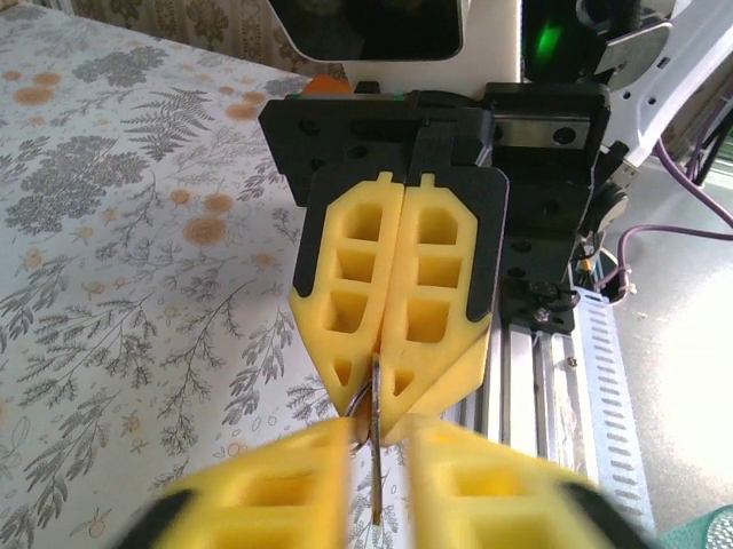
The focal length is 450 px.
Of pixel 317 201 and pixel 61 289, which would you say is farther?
pixel 61 289

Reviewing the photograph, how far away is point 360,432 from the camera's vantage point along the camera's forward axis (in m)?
0.104

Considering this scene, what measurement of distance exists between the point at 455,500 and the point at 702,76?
39.4 centimetres

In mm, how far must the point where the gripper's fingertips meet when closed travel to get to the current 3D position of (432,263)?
43

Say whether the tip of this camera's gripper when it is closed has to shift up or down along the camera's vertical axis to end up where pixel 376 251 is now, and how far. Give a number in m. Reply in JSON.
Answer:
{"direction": "up", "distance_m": 0.040}

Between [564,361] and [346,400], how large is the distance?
1.147ft

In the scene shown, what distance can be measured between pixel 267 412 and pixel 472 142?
0.890ft

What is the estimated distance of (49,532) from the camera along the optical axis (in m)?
0.261

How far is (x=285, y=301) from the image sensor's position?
395 millimetres

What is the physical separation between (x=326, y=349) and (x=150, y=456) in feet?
0.832

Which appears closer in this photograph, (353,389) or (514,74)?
(353,389)

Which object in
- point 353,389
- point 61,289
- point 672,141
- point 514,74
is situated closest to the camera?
point 353,389

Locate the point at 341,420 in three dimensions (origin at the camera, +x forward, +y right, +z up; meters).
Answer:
(0.088, -0.006, -0.029)

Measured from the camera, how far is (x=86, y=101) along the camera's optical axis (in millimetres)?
534

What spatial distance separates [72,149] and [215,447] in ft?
1.227

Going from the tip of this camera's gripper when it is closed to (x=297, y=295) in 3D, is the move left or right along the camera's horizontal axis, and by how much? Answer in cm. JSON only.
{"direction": "left", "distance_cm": 2.1}

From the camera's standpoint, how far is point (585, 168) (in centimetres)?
13.6

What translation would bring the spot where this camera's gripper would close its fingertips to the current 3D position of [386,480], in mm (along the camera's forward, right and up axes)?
(217, 9, -110)

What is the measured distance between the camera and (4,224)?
0.398m

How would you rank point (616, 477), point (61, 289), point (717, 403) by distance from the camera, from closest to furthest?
point (616, 477) < point (61, 289) < point (717, 403)

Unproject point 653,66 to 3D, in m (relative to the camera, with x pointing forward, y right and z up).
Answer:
(0.326, 0.209, 0.154)

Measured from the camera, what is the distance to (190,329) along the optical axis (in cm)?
36.1

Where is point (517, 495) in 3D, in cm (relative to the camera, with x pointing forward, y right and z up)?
(6.5, 2.2, -3.3)

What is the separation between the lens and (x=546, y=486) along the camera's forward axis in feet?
0.207

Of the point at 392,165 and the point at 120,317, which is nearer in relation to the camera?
the point at 392,165

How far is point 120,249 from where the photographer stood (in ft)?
1.317

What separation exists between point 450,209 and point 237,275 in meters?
0.326
